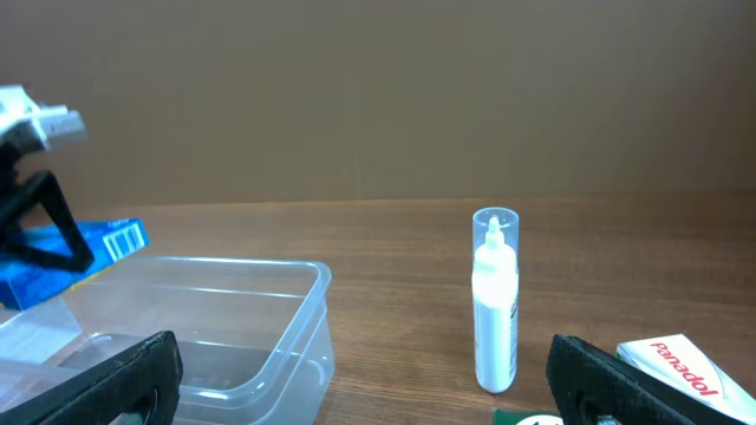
**Question:** Would pulling the container @ (242,308) to the left bring it closer to the centre of the photo?
a) yes
b) no
**Answer:** b

**Question:** With pixel x increasing to the right, is the image centre's x minus the spray bottle @ (494,220)'s x-coordinate negative or positive?
a) negative
b) positive
**Answer:** a

